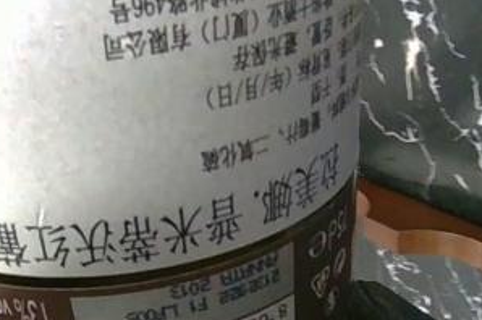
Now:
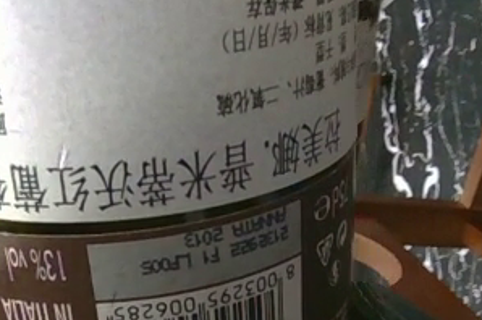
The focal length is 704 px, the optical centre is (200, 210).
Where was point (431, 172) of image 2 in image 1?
hidden
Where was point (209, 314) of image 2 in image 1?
moved
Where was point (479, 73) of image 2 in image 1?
hidden
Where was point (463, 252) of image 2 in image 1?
hidden
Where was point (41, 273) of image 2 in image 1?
moved
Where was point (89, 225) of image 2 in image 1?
moved
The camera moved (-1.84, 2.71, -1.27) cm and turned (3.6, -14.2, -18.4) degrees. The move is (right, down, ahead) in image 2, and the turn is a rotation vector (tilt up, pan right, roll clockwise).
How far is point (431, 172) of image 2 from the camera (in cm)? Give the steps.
Same point in image 1: hidden, so can't triangulate
Depth ≈ 57.1 cm
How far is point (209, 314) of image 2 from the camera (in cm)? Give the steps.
Same point in image 1: it moved, so can't triangulate
Depth ≈ 9.1 cm
